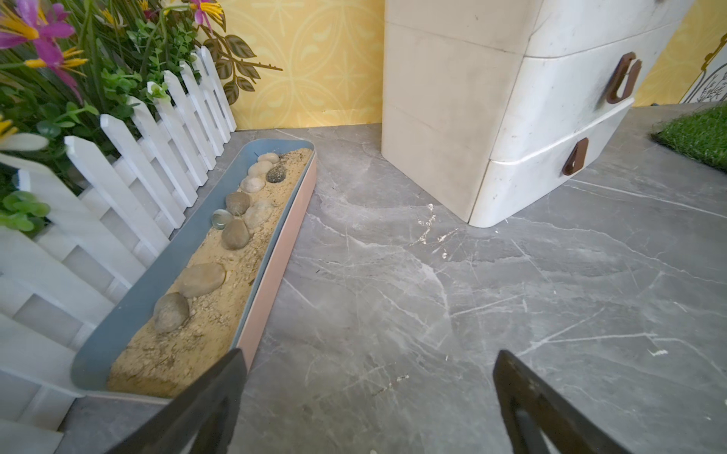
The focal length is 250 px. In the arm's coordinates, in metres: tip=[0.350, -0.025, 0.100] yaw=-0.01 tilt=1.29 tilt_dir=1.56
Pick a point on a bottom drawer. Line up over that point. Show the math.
Bottom drawer: pixel (518, 182)
Going straight down, the gripper lands at: (365, 425)
Error right in the picture ≈ 0.149 m
Error up in the picture ≈ 0.170 m
Picture right, in the arm's axes = (cos(yaw), sin(yaw)) = (cos(-0.01), sin(-0.01)) = (1.000, -0.010)
Picture up, in the arm's axes = (-sin(yaw), cos(yaw)) = (0.010, 1.000)
Move = error right * picture right + error up * picture up = 0.149 * (1.000, -0.010) + 0.170 * (0.010, 1.000) = (0.151, 0.169) m
Goal = tip + move = (0.350, -0.025) + (0.151, 0.169) = (0.501, 0.144) m
Length of the move = sqrt(0.151^2 + 0.169^2) = 0.227 m
Already lined up (within 0.02 m)? 0.227 >= 0.02, so no
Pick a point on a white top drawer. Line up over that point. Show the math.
White top drawer: pixel (576, 25)
Going straight down, the gripper lands at: (365, 425)
Error right in the picture ≈ 0.137 m
Error up in the picture ≈ 0.164 m
Picture right, in the arm's axes = (cos(yaw), sin(yaw)) = (cos(-0.01), sin(-0.01)) = (1.000, -0.010)
Picture up, in the arm's axes = (-sin(yaw), cos(yaw)) = (0.010, 1.000)
Move = error right * picture right + error up * picture up = 0.137 * (1.000, -0.010) + 0.164 * (0.010, 1.000) = (0.139, 0.163) m
Goal = tip + move = (0.350, -0.025) + (0.139, 0.163) = (0.489, 0.138) m
Length of the move = sqrt(0.139^2 + 0.163^2) = 0.214 m
Already lined up (within 0.02 m)? 0.214 >= 0.02, so no
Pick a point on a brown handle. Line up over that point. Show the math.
Brown handle: pixel (576, 159)
Going straight down, the gripper lands at: (365, 425)
Error right in the picture ≈ 0.236 m
Error up in the picture ≈ 0.215 m
Picture right, in the arm's axes = (cos(yaw), sin(yaw)) = (cos(-0.01), sin(-0.01)) = (1.000, -0.010)
Picture up, in the arm's axes = (-sin(yaw), cos(yaw)) = (0.010, 1.000)
Move = error right * picture right + error up * picture up = 0.236 * (1.000, -0.010) + 0.215 * (0.010, 1.000) = (0.238, 0.213) m
Goal = tip + move = (0.350, -0.025) + (0.238, 0.213) = (0.588, 0.188) m
Length of the move = sqrt(0.238^2 + 0.213^2) = 0.319 m
Already lined up (within 0.02 m)? 0.319 >= 0.02, so no
